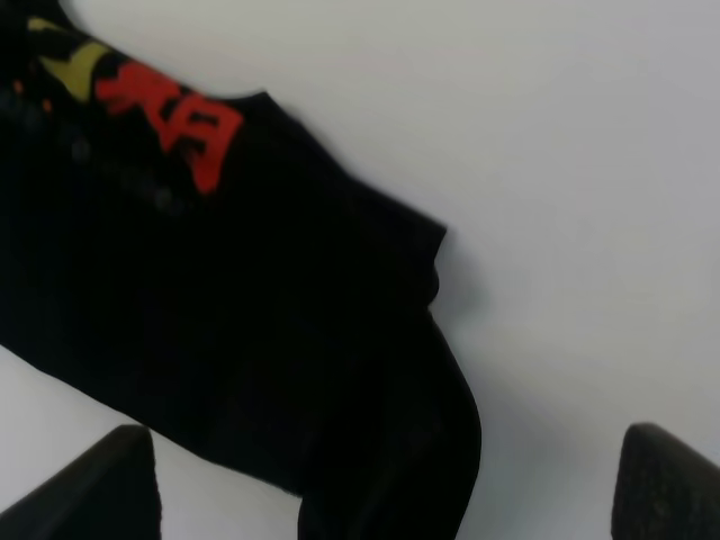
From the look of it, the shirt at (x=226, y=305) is 11.9 inches from the camera.
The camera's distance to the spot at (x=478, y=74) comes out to 12.3 inches.
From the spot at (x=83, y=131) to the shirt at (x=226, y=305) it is 3.8 inches.
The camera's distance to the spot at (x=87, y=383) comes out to 12.1 inches.
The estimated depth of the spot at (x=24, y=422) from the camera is 12.6 inches.
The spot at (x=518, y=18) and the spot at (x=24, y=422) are 11.5 inches apart.
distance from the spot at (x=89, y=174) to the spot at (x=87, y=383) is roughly 3.6 inches
